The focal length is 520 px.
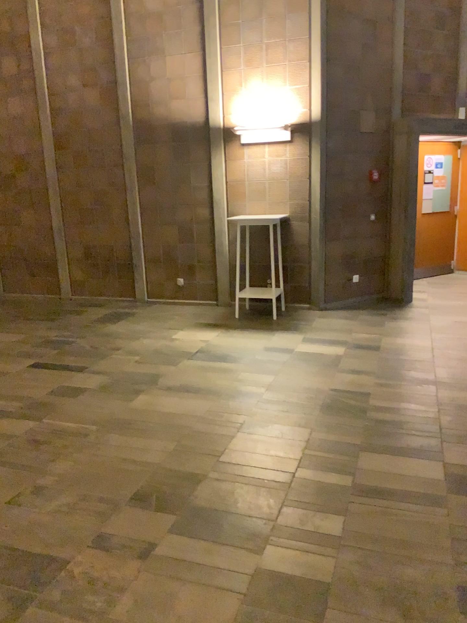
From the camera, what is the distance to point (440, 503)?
2.47 metres

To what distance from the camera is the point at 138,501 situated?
257 cm

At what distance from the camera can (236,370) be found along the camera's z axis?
173 inches

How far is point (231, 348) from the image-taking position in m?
4.97

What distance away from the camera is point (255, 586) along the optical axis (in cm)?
201

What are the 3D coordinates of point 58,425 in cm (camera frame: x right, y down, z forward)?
(-116, 81, 344)

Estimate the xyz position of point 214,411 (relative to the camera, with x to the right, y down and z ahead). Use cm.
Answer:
(-13, 74, 359)

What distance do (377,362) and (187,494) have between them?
2387 millimetres

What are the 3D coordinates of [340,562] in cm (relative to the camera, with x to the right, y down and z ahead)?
(44, 106, 212)

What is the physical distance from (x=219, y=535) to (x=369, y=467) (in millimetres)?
962

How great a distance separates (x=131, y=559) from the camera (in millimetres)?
2160

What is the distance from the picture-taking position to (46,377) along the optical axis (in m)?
4.35

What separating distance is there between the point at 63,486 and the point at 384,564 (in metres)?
1.63

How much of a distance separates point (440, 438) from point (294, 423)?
0.89 meters

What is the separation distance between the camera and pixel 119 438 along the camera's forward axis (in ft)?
10.6

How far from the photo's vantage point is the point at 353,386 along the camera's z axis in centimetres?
394

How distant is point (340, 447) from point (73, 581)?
163 centimetres
